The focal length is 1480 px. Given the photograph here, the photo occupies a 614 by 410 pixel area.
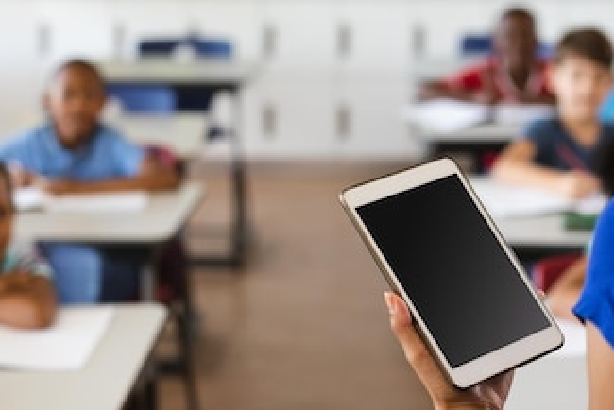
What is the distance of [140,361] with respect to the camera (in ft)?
8.01

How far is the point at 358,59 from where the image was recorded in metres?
7.36

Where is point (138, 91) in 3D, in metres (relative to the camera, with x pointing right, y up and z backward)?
(-0.58, 0.39, -5.16)

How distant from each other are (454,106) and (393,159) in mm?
2666

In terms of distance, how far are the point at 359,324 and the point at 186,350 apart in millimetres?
1189

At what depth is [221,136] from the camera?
18.9 feet

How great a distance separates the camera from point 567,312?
2.67 meters

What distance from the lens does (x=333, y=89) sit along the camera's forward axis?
24.2 ft

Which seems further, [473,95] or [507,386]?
[473,95]

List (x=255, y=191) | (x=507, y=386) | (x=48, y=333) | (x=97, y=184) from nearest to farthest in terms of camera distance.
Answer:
(x=507, y=386) < (x=48, y=333) < (x=97, y=184) < (x=255, y=191)

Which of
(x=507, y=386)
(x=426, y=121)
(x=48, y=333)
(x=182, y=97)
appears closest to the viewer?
(x=507, y=386)

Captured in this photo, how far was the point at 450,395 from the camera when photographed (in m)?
1.24

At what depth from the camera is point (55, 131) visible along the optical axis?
4.06m

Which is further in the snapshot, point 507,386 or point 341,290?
point 341,290

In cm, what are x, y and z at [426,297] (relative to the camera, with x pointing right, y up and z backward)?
(10, -8, -126)

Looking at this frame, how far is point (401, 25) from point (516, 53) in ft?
7.33

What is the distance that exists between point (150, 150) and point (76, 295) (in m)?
1.20

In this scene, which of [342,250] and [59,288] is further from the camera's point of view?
[342,250]

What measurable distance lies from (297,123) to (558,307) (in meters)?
4.78

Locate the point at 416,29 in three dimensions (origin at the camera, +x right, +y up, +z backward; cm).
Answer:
(54, 87, -731)

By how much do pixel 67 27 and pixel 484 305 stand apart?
20.7ft

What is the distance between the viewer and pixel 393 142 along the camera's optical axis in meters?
7.44

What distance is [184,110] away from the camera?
5774 mm
